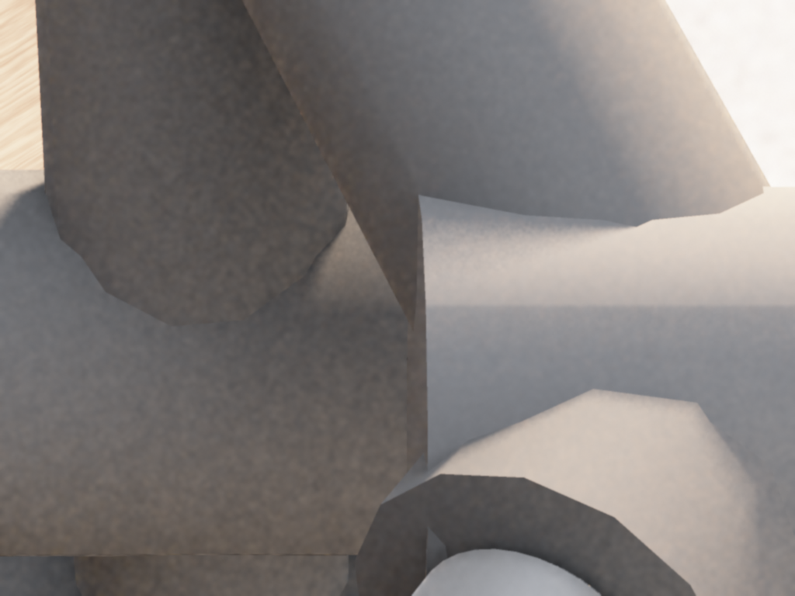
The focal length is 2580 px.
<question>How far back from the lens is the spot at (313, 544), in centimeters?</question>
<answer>Estimated at 67.8 cm.</answer>
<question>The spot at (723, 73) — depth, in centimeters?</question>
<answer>The spot at (723, 73) sits about 78.8 cm away.</answer>
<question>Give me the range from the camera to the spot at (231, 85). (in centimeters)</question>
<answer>Around 62.0 cm.</answer>
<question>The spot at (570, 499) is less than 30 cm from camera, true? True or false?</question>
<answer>False.</answer>
